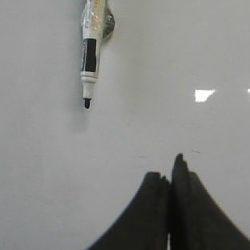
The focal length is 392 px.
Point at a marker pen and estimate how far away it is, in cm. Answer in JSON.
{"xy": [94, 24], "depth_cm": 33.2}
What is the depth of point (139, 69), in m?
0.355
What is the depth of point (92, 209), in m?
0.349
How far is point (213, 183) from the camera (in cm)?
35.2
